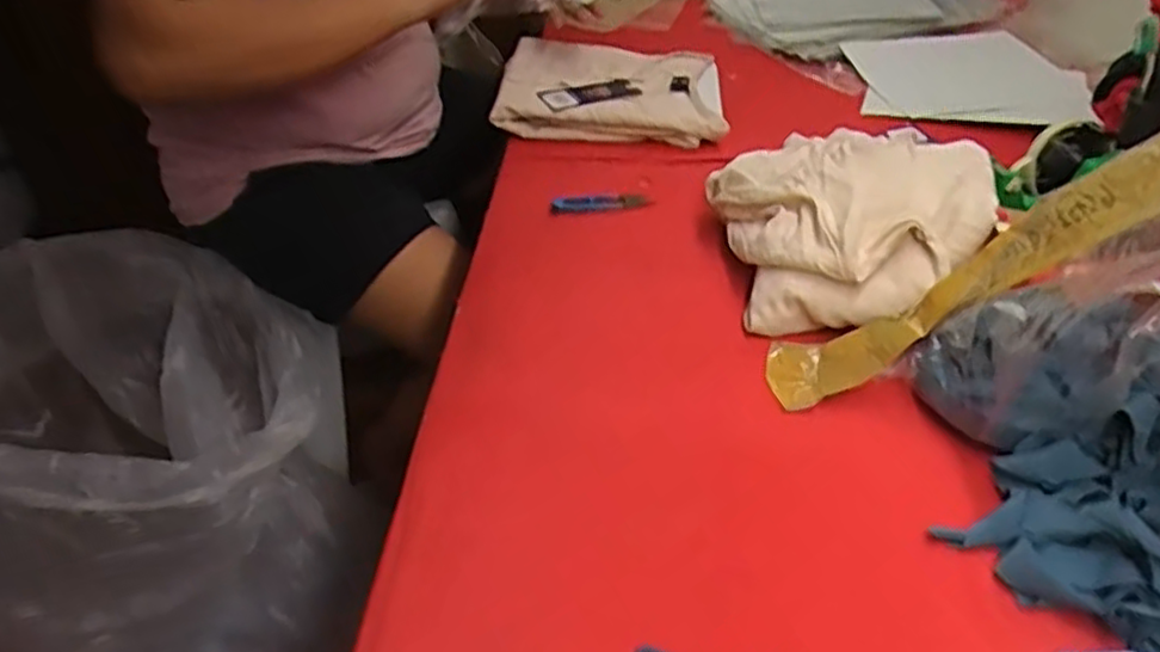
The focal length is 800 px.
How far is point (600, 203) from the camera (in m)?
0.806
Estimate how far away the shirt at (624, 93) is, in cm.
97.3
